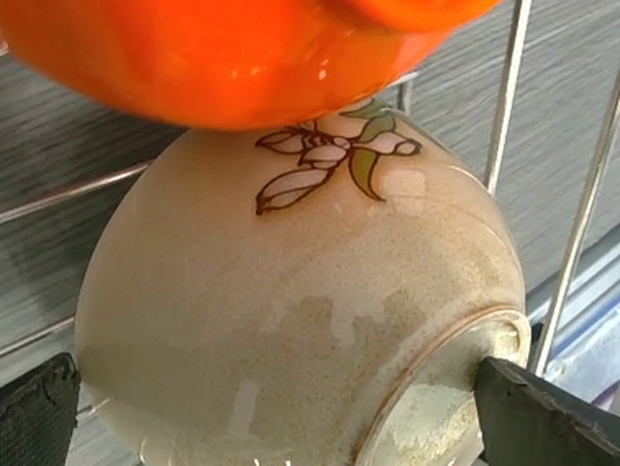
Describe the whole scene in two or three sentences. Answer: A glossy cream bowl with a painted flower sits among metal wires that look like part of a rack, with a shiny orange rounded piece above it. Behind the wires is a grey, streaked surface, and dark gripper fingertips show at the lower left and right edges.
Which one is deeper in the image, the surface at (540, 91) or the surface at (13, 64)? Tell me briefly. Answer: the surface at (540, 91)
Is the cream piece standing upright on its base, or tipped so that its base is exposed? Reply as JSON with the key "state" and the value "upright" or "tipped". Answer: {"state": "tipped"}
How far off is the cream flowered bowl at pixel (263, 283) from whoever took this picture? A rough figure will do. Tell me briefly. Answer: Approximately 5 inches.
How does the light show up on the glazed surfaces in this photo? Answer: As shiny reflections and highlights
